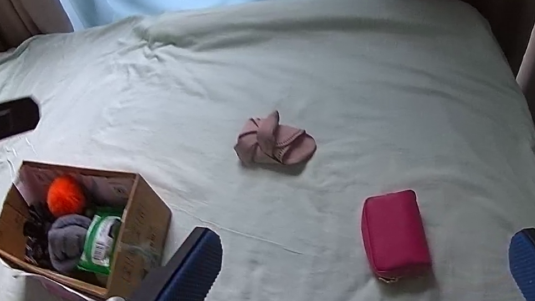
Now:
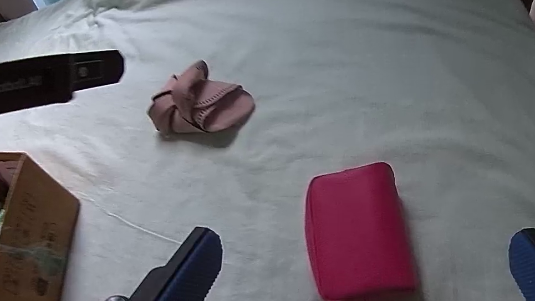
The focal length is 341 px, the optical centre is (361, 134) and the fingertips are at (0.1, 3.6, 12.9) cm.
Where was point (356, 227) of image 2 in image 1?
[395, 228]
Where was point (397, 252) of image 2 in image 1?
[420, 242]
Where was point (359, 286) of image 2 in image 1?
[398, 261]
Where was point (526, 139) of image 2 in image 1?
[503, 176]
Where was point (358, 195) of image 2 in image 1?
[396, 209]
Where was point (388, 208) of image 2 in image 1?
[414, 217]
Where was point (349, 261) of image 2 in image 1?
[391, 248]
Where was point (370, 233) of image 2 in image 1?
[404, 231]
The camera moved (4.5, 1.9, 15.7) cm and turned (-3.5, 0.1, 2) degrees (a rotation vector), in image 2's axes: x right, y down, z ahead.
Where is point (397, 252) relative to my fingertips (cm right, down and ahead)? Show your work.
Same point in image 1: (420, 242)
Lens distortion: too large to triangulate
Depth ≈ 21.2 cm
Right of the camera ≈ 2.4 cm
Down from the camera ≈ 7.7 cm
From the fingertips = (right, down, depth) − fingertips = (2.4, 7.7, 21.2) − (0.1, 3.6, 12.9) = (2.3, 4.1, 8.3) cm
Between the fingers? no
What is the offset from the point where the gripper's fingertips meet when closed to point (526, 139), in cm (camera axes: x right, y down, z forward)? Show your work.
Same point in image 1: (503, 176)
Lens distortion: significant, but it mostly cancels in the depth
Without the rotation = (503, 176) rotated by (3.5, -0.1, -2) degrees = (503, 150)
Shift in x = 503 − 526 = -23 px
Pixels from centre = 503 − 361 = 142 px
Depth = (focal length × move right − pixels from centre × move ahead) / shift = (341 × 4.5 − 142 × 15.7) / (-23) = (1534.5 − 2229.4) / (-23) = -694.9 / (-23) = 30.2 cm
Right of the camera ≈ 16.0 cm
Down from the camera ≈ 0.5 cm
From the fingertips = (right, down, depth) − fingertips = (16.0, 0.5, 30.2) − (0.1, 3.6, 12.9) = (15.9, -3.1, 17.3) cm
Between the fingers? no
